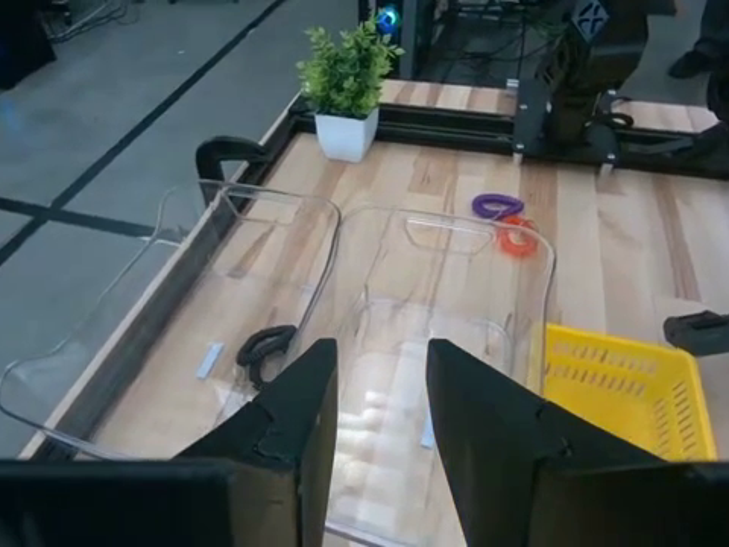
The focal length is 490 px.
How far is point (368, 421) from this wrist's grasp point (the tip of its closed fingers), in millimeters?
303

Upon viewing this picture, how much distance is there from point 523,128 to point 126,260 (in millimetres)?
1596

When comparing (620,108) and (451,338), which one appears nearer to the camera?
(451,338)

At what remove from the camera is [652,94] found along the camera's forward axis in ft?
7.86

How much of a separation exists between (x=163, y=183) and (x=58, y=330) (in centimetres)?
84.7

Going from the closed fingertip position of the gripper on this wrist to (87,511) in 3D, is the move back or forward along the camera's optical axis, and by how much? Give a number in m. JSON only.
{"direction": "back", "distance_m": 0.075}

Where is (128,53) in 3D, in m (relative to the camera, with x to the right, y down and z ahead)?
(-1.601, -1.487, 3.245)

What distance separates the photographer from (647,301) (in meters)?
0.48

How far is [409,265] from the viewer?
52.2 cm

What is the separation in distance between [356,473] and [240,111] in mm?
2544

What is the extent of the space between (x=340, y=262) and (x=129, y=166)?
209.8 centimetres

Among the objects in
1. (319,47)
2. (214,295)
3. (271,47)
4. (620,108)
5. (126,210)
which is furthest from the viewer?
(271,47)

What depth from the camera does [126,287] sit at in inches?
19.06

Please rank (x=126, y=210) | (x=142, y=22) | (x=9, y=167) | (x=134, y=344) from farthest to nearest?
1. (x=142, y=22)
2. (x=9, y=167)
3. (x=126, y=210)
4. (x=134, y=344)

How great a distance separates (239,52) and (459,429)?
11.525 feet

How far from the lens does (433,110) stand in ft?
2.35

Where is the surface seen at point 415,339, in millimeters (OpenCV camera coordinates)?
(46, 61, 453)

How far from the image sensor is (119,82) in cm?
292.4

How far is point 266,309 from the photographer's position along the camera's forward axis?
0.48 m

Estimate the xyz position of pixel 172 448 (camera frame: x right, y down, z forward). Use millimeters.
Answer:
(-153, 139, 380)

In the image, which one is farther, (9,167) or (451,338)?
(9,167)

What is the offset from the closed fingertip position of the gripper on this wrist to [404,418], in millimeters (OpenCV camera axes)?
(27, 97, 288)

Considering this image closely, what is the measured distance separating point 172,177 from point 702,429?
2223 mm

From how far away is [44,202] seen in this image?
2.07m

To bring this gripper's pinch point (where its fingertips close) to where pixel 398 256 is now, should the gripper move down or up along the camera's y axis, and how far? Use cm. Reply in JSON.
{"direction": "up", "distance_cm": 3.9}

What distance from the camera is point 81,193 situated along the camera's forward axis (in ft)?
6.93

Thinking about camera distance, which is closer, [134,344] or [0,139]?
[134,344]
